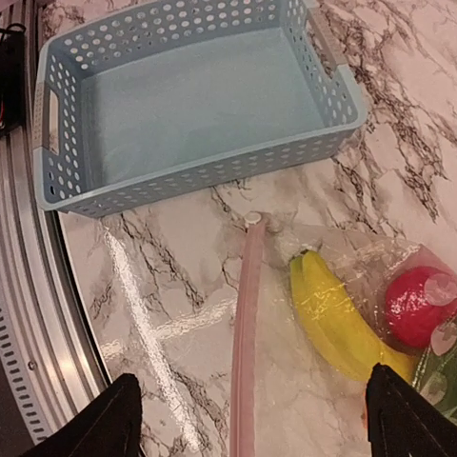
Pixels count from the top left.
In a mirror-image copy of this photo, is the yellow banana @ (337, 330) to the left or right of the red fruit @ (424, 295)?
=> right
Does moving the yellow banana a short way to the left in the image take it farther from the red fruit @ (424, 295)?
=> yes
